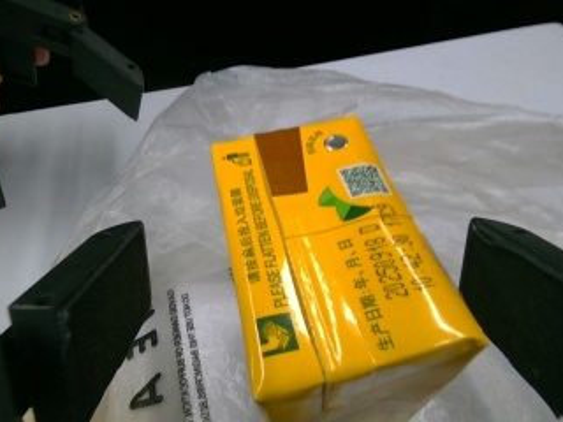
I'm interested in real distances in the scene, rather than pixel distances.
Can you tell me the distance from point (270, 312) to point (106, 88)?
0.155 m

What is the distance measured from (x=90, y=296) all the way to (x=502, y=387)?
162 mm

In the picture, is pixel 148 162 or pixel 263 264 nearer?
pixel 263 264

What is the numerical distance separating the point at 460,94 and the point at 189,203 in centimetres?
22.0

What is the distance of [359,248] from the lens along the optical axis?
75 mm

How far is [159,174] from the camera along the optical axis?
0.185 m

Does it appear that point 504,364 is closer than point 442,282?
No

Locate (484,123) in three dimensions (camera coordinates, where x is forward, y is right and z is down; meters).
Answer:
(0.126, 0.066, -0.028)

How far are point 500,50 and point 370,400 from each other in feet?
1.120

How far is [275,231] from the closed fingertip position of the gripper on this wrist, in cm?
3.5

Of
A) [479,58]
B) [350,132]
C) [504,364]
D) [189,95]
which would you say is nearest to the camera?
[350,132]

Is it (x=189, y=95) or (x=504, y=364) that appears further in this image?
(x=189, y=95)

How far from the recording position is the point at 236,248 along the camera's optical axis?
7.7 centimetres

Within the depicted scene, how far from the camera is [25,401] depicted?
0.198ft

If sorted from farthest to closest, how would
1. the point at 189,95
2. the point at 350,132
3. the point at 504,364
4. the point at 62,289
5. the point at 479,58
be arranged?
the point at 479,58, the point at 189,95, the point at 504,364, the point at 350,132, the point at 62,289

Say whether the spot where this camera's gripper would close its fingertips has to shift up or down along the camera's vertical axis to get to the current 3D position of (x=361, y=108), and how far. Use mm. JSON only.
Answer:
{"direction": "up", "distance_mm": 49}

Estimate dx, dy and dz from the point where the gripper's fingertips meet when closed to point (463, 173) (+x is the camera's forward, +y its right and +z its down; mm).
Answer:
(27, 60, -22)

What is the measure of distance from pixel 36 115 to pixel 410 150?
0.937ft

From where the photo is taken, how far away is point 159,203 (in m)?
0.180

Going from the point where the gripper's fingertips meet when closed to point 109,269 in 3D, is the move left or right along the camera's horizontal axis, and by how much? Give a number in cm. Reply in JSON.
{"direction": "left", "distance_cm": 3.9}

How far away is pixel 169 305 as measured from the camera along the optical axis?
7.27 inches

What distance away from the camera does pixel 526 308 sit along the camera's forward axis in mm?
74

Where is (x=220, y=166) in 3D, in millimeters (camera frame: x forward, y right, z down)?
(93, -15, -11)

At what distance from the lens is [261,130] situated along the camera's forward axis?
177 mm

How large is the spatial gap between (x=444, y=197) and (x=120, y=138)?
0.219 meters

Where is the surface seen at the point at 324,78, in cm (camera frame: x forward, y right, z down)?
(16.7, 1.9, -5.8)

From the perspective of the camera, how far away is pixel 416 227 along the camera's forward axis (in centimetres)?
7.9
